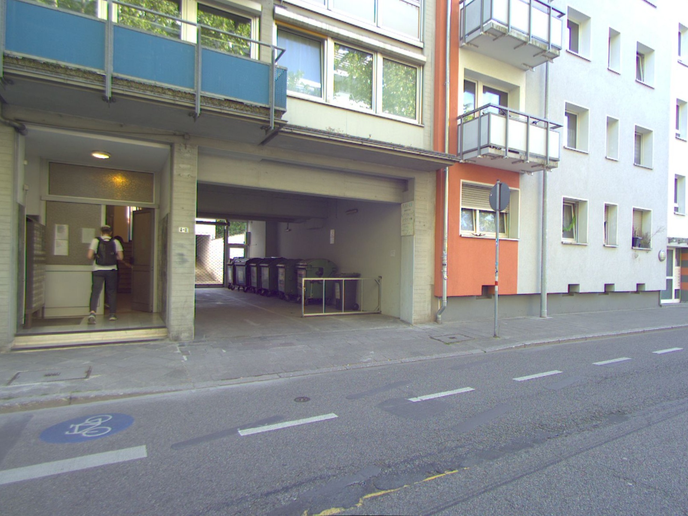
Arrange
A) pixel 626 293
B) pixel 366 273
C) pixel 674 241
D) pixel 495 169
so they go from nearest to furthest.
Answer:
pixel 495 169 < pixel 366 273 < pixel 626 293 < pixel 674 241

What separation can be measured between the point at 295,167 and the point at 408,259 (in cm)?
334

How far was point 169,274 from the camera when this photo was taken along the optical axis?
24.8ft

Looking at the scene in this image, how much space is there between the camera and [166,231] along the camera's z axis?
306 inches

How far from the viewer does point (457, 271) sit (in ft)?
34.2

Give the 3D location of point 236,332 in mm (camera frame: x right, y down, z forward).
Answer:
(-2048, 1366, 8226)

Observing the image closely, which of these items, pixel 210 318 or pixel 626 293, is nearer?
pixel 210 318

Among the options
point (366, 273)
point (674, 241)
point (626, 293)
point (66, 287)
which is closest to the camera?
point (66, 287)

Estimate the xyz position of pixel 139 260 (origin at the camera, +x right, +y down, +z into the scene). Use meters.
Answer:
(-4.76, 0.06, 10.17)

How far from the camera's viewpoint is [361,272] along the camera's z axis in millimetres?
12408

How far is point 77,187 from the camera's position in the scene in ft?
29.9

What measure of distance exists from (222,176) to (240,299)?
6.13 meters

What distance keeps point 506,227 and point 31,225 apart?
11.1 metres

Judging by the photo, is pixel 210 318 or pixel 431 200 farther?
pixel 431 200

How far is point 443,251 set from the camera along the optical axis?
32.9 feet

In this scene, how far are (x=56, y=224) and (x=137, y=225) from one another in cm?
159

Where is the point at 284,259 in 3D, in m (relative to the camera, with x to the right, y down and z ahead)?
(-2.15, 0.06, 15.69)

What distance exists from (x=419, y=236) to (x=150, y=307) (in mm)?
6336

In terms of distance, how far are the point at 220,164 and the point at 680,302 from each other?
17.3 metres

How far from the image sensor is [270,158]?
898cm

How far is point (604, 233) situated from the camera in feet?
45.3

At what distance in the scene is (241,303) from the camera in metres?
12.8
